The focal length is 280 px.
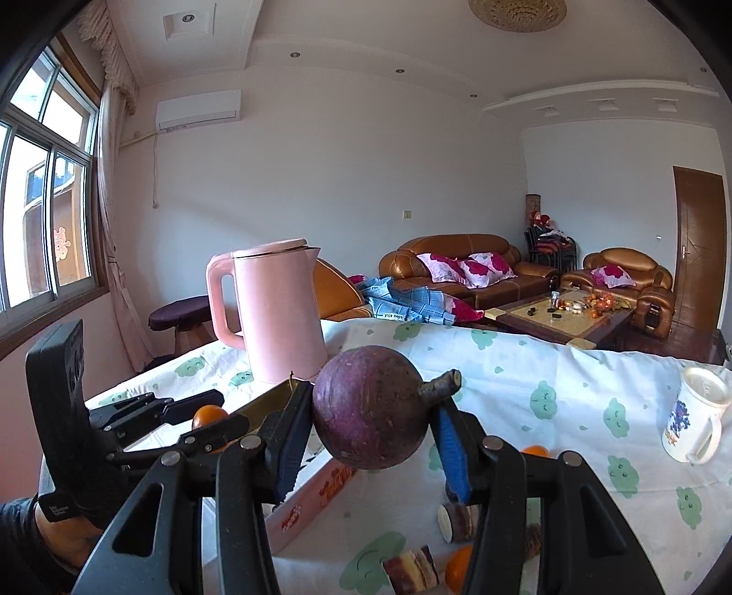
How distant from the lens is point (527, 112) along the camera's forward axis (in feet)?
9.302

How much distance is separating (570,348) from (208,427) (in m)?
0.474

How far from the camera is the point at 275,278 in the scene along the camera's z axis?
0.388 metres

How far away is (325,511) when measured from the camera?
0.709 ft

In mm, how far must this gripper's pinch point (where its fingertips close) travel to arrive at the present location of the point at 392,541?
164

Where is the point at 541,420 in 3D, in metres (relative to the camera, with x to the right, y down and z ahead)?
(0.227, 0.139, 0.300)

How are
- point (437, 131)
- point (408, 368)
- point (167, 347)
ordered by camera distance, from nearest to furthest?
1. point (408, 368)
2. point (167, 347)
3. point (437, 131)

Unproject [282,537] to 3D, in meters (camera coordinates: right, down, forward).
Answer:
(-0.073, 0.187, 0.173)

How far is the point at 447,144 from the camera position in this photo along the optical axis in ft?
9.713

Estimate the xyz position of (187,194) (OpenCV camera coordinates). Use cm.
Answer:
(-158.5, -105.0, 190.3)

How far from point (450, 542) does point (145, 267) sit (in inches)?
106.71

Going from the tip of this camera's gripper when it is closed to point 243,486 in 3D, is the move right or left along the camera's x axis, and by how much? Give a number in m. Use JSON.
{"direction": "left", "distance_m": 0.034}

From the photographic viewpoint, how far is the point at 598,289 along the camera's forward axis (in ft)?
7.455

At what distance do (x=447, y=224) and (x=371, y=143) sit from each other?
1334 millimetres

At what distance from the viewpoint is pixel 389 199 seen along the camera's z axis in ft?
9.190

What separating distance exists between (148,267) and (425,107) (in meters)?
3.482

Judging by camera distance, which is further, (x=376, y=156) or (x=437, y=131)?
(x=437, y=131)

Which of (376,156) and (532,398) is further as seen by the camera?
(376,156)

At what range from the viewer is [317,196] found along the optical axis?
2460 mm

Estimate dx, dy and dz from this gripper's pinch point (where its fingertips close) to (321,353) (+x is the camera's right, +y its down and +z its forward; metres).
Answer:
(-0.081, 0.028, 0.337)

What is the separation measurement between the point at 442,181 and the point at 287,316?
3.260 metres

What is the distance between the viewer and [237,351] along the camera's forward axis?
1.744 ft

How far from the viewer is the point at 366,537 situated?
0.186 m

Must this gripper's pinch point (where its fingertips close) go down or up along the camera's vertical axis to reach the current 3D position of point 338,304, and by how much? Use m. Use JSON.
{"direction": "up", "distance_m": 0.092}

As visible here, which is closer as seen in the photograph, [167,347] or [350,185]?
[167,347]

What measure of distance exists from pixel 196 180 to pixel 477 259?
2909mm

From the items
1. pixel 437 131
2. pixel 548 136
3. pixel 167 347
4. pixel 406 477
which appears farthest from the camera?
pixel 548 136
